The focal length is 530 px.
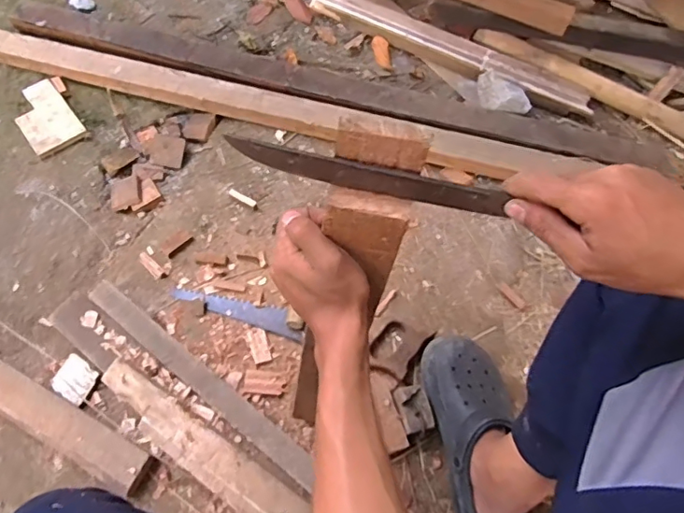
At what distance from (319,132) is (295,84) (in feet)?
0.381

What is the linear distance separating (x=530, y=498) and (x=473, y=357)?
206 millimetres

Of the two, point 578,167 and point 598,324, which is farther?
point 578,167

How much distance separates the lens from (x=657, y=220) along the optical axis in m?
0.333

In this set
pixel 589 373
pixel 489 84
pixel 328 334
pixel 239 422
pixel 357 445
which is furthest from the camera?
pixel 489 84

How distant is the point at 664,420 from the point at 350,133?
13.60 inches

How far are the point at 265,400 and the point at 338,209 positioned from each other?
52.2 cm

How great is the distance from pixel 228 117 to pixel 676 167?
89.7cm

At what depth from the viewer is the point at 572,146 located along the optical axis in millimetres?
1037

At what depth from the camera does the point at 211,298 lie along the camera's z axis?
0.886 metres

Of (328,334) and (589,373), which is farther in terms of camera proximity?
(589,373)

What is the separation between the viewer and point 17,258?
893 millimetres

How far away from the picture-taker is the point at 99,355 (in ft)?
2.620

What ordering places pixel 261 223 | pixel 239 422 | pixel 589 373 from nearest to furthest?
pixel 589 373 → pixel 239 422 → pixel 261 223

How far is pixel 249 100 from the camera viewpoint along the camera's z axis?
40.06 inches

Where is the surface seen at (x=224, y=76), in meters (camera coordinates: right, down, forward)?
(-0.242, -0.371, 1.039)

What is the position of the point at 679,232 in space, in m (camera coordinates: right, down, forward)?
(0.200, -0.016, 0.331)

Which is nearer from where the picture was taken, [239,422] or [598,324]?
[598,324]

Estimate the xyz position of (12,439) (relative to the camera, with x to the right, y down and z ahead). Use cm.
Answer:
(-48.8, 26.7, 77.9)

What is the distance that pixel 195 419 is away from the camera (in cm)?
73.8

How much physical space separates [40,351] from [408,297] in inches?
23.99

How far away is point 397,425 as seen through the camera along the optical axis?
0.815m

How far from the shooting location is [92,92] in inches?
40.73
